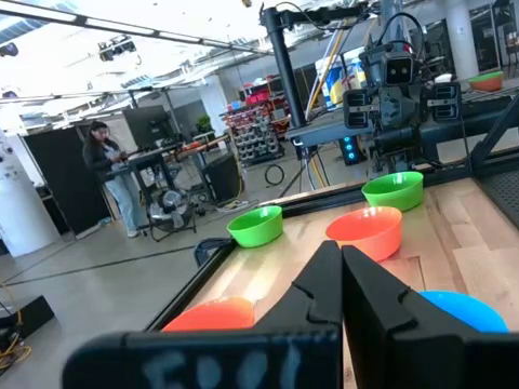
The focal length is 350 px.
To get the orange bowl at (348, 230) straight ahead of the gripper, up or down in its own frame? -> down
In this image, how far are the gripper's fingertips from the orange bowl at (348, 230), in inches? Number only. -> 14
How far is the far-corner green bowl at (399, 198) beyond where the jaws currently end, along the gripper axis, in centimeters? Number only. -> 36
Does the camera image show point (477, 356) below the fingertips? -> yes
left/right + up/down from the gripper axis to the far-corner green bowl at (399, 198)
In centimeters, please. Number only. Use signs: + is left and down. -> (-11, 11)
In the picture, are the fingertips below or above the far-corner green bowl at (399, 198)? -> below
